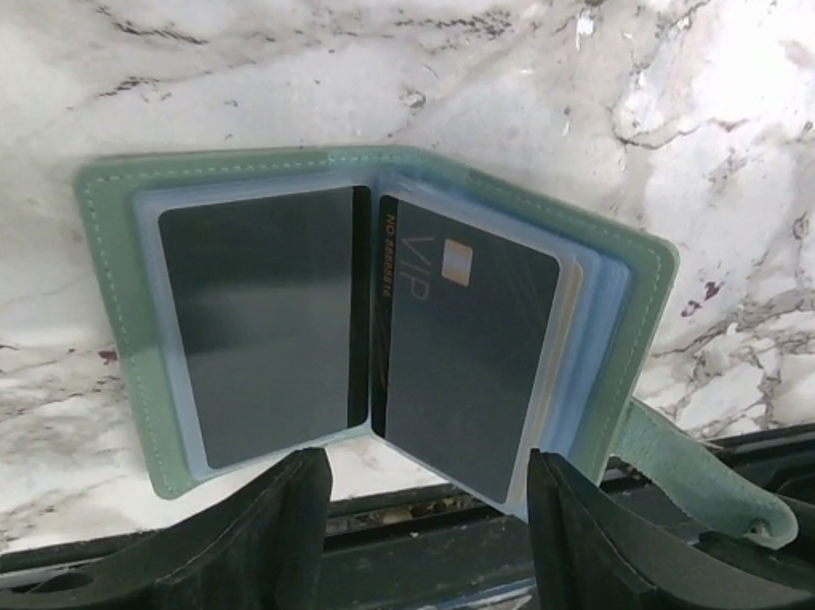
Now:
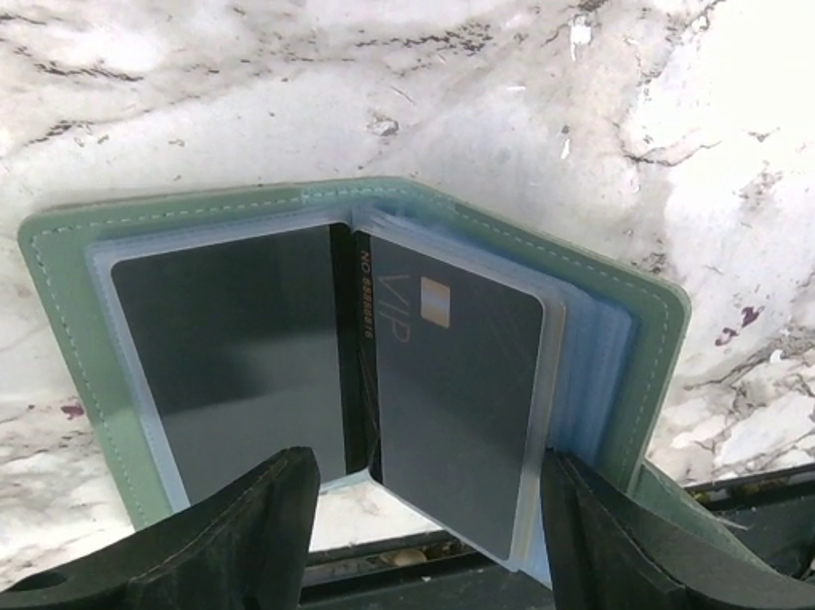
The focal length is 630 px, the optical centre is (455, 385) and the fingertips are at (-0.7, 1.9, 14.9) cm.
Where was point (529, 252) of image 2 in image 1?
[544, 215]
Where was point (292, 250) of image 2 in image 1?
[318, 209]
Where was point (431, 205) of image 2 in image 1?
[446, 173]
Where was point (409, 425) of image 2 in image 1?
[418, 379]
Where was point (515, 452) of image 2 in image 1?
[522, 400]
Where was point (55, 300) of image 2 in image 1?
[100, 246]
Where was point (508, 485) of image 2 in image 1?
[512, 432]
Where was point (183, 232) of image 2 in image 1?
[223, 187]
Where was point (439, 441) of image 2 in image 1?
[450, 388]
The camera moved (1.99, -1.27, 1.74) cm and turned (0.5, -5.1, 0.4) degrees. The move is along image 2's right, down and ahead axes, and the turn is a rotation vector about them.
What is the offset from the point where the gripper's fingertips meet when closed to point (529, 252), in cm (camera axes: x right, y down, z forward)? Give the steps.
Same point in image 1: (544, 215)
Lens distortion: small
With the camera's turn undone = (544, 215) rotated by (-0.5, 5.1, -0.4) degrees = (601, 217)
Parallax in x = 601 - 529 = 72 px
Pixels from centre = 601 - 455 = 146 px
Depth = (focal length * move right - pixels from centre * move ahead) / parallax = (630 * 1.99 - 146 * 1.74) / 72 = (1253.7 - 254.04) / 72 = 999.66 / 72 = 13.9 cm
Right of the camera = (x - centre x) * depth / focal length = (529 - 455) * 13.9 / 630 = 1.6 cm
Down from the camera = (y - centre y) * depth / focal length = (252 - 385) * 13.9 / 630 = -2.9 cm
From the fingertips = (right, down, depth) - fingertips = (1.6, -2.9, 13.9) - (-0.7, 1.9, 14.9) = (2.3, -4.8, -1.0) cm
If I closed now, would that point be between the fingertips? no
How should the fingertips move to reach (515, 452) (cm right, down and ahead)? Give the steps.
Same point in image 1: (522, 400)
Lens distortion: small
With the camera's turn undone = (522, 400) rotated by (-0.5, 5.1, -0.4) degrees = (580, 405)
Parallax in x = 580 - 515 = 65 px
Pixels from centre = 580 - 455 = 125 px
Depth = (focal length * move right - pixels from centre * move ahead) / parallax = (630 * 1.99 - 125 * 1.74) / 65 = (1253.7 - 217.5) / 65 = 1036.2 / 65 = 15.9 cm
Right of the camera = (x - centre x) * depth / focal length = (515 - 455) * 15.9 / 630 = 1.5 cm
Down from the camera = (y - centre y) * depth / focal length = (452 - 385) * 15.9 / 630 = 1.7 cm
From the fingertips = (right, down, depth) - fingertips = (1.5, 1.7, 15.9) - (-0.7, 1.9, 14.9) = (2.2, -0.2, 1.0) cm
If I closed now, would that point be between the fingertips? maybe
